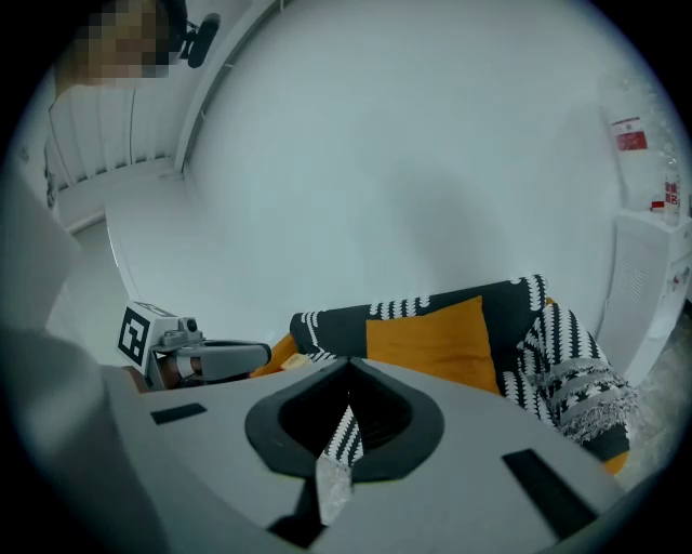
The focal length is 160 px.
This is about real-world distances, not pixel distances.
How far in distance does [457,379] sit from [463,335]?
15.4 cm

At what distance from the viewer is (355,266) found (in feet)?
2.74

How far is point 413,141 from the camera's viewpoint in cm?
49.4

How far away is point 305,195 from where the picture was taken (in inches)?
31.82

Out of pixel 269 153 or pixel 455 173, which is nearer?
pixel 455 173

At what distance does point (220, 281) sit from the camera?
1.49 metres

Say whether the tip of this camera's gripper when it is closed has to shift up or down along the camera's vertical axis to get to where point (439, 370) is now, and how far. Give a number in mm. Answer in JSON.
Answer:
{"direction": "down", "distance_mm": 284}

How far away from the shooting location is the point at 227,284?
1520 mm

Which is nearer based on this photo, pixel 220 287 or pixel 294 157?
pixel 294 157

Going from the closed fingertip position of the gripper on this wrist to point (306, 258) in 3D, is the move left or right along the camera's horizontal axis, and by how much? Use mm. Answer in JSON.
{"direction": "left", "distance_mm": 241}

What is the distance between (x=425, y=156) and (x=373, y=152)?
0.21 meters

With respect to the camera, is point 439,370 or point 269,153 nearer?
point 439,370

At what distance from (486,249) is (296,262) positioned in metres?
1.00

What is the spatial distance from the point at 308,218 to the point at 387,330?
70.1cm

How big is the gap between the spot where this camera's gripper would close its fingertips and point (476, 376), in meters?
0.60

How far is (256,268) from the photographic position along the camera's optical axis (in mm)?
1282

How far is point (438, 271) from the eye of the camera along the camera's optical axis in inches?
25.58

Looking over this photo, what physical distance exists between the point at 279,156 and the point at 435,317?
115.1 cm

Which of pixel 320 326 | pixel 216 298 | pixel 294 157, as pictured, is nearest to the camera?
pixel 294 157

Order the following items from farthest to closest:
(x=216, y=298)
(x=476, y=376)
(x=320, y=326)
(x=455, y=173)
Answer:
(x=216, y=298)
(x=320, y=326)
(x=455, y=173)
(x=476, y=376)

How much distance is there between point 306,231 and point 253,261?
0.69 meters

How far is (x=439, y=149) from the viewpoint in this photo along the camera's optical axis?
1.533 ft

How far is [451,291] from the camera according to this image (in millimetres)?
651

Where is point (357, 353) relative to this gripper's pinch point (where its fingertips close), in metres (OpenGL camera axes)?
(0.068, -0.422, -0.848)

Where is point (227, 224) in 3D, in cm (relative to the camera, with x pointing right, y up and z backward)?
(-112.0, 48.6, -129.0)

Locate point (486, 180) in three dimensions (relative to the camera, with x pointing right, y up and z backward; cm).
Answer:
(50.0, 34.8, -43.3)

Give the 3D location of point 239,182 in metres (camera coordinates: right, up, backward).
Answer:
(-0.825, 0.720, -1.015)
